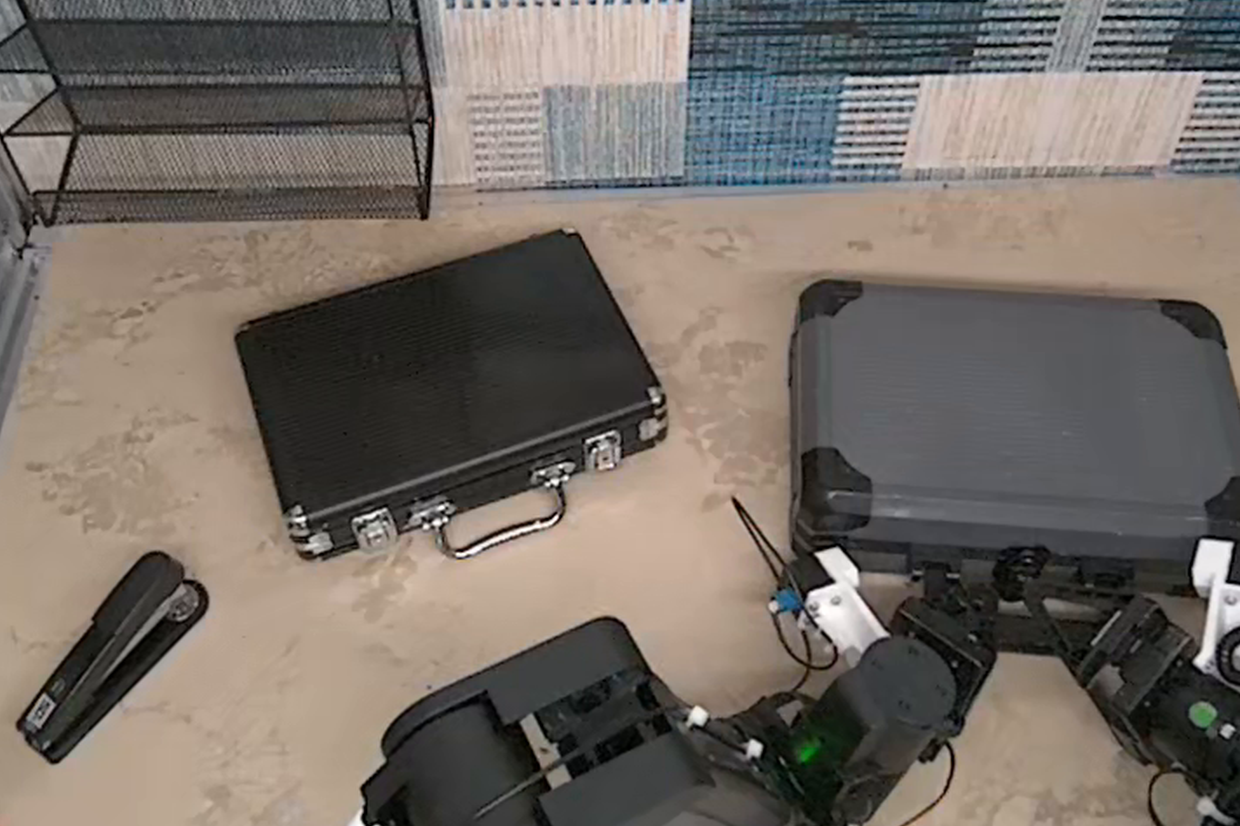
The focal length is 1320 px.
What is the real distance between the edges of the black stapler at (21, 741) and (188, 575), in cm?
14.7
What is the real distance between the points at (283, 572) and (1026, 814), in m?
0.548
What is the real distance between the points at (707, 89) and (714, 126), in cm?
4.0
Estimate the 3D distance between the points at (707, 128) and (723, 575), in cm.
43.9
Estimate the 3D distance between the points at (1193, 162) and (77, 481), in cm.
104.5
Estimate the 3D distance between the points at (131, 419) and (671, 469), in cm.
44.2
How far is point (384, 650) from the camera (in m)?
0.951
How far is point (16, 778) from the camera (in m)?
0.896
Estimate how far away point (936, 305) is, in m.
1.004
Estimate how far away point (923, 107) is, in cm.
121.7
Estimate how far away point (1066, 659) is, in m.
0.808
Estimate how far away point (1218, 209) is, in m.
1.226
